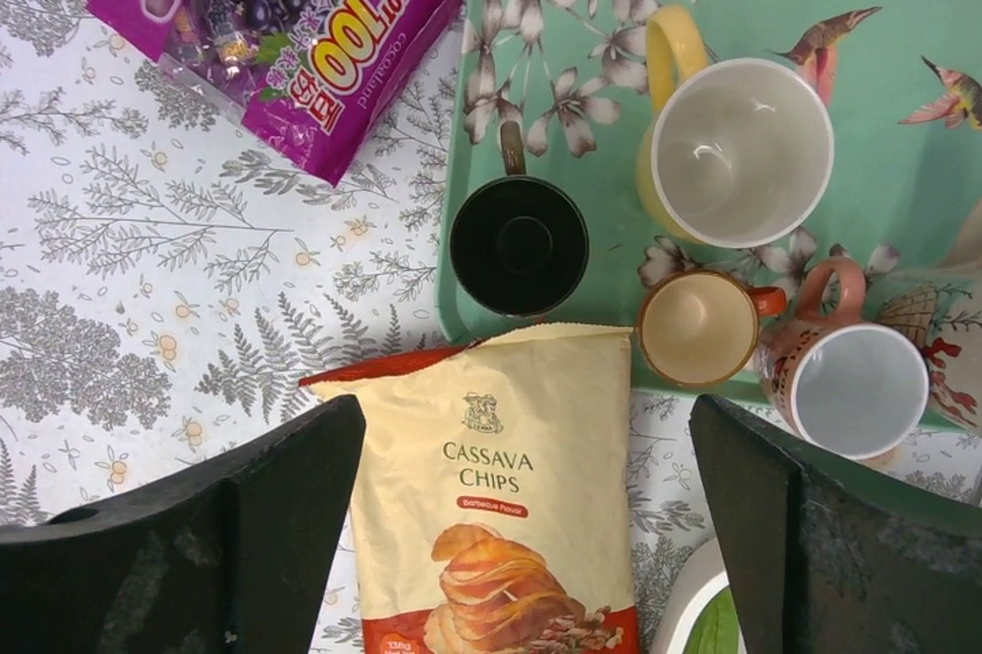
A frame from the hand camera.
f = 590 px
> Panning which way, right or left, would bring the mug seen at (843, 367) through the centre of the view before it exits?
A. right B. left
A
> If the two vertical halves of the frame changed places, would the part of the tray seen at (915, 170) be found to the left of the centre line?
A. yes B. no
A
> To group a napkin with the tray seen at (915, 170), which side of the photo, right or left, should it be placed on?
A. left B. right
B
